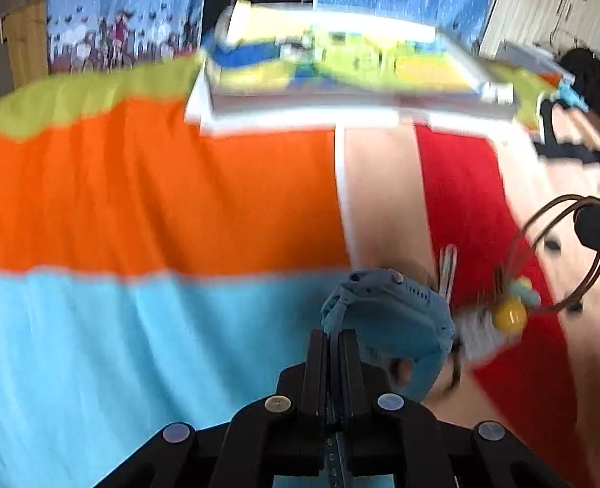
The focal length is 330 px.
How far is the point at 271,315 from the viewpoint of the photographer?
0.745ft

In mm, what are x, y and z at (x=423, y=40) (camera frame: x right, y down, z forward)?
(189, -331, 424)

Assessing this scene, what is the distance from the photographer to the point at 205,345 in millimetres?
207

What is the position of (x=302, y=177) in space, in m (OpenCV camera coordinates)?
(0.002, -0.057, 0.275)

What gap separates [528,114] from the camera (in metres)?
0.374

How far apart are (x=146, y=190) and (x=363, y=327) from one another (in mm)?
212

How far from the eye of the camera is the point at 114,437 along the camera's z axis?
0.151 meters

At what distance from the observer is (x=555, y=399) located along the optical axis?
19.6 cm

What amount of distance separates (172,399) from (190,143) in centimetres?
21.0

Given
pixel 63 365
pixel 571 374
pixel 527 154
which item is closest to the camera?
pixel 63 365

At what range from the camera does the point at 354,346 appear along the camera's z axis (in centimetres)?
10.5

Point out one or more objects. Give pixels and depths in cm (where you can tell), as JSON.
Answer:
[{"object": "bedspread", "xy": [123, 321], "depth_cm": 20.7}, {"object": "brown hoop necklace", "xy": [555, 252]}]

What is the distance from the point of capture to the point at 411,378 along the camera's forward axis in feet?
0.434

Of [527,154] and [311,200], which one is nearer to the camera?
[311,200]

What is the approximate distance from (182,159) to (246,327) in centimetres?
15.4

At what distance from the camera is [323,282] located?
24.4 centimetres

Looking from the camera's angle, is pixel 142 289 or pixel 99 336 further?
pixel 142 289

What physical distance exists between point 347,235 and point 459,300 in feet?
0.378
